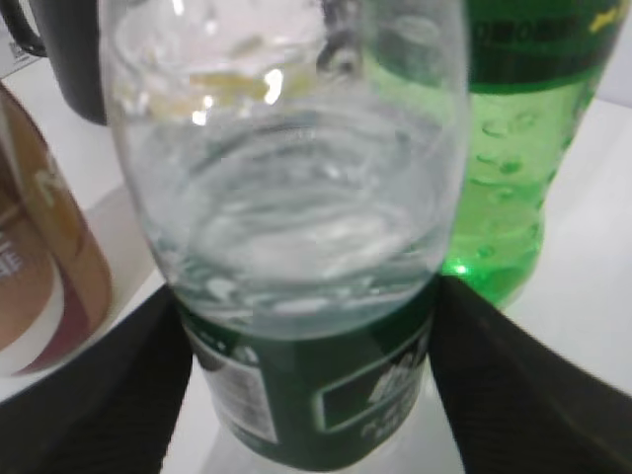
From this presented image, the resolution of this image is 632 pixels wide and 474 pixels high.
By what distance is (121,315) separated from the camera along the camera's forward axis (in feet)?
0.56

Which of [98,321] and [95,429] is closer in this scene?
[95,429]

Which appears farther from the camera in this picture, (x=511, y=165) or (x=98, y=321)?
(x=98, y=321)

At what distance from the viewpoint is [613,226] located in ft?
0.62

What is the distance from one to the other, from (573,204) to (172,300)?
6.63 inches

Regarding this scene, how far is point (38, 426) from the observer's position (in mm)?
66

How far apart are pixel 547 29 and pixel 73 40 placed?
0.22 meters

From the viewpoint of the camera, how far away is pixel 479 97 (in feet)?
0.35

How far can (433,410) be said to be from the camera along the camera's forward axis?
140 mm

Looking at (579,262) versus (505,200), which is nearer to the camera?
(505,200)

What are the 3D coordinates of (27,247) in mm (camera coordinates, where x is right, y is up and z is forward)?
(-78, -8, 132)

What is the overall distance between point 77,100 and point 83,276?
0.467 feet

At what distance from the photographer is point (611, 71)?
0.26 metres

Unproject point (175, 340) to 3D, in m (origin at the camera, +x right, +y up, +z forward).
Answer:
(-0.030, -0.026, 0.102)

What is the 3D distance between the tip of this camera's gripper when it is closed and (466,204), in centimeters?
5.1

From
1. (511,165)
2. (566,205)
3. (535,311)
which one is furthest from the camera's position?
(566,205)

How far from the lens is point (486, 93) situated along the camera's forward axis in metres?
0.10

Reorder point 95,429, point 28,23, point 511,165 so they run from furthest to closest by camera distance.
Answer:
point 28,23, point 511,165, point 95,429

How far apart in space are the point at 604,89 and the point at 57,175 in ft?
0.89

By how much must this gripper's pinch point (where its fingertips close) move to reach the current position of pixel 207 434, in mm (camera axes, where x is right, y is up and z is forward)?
(-31, -37, 21)

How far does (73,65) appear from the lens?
0.24m

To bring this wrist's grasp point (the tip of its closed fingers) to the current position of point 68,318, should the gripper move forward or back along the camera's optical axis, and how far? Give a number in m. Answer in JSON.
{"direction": "forward", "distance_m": 0.033}

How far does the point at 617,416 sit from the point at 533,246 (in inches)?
3.77

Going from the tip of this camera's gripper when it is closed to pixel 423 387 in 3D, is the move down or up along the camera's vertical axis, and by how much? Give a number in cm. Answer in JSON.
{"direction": "down", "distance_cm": 2.5}

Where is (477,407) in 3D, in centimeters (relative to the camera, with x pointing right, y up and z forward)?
(2.8, -3.4, 8.7)

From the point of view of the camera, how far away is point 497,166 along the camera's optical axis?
4.70 inches
